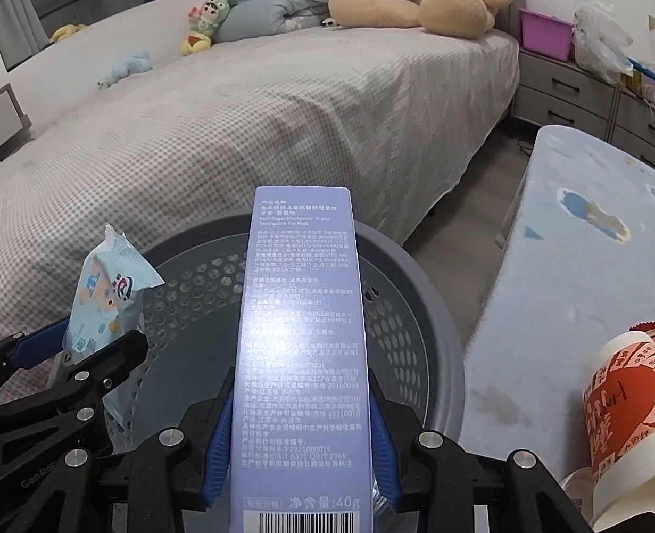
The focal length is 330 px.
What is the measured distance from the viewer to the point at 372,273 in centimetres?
21.8

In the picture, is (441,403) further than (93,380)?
Yes

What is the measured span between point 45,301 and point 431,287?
0.311 metres

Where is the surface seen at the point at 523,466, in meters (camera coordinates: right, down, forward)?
(0.051, 0.049, 0.061)

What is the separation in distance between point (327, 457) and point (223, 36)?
5.663 ft

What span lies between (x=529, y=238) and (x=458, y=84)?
60.5 centimetres

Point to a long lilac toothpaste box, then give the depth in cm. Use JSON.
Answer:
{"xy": [301, 364], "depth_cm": 10.3}

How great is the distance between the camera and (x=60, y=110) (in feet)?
3.366

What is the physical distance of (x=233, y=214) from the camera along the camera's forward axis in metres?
0.248

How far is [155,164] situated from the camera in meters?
0.271

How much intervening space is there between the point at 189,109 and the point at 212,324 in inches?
9.91

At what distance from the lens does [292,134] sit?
0.363 metres

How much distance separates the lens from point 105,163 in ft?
0.890

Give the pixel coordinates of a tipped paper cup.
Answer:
(641, 417)

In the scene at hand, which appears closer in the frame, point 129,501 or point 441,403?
point 129,501

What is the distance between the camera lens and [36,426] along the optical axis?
0.068m

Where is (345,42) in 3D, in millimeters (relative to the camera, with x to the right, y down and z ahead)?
(45, -446, 541)

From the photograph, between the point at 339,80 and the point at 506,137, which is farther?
the point at 506,137

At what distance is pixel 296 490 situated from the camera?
78mm
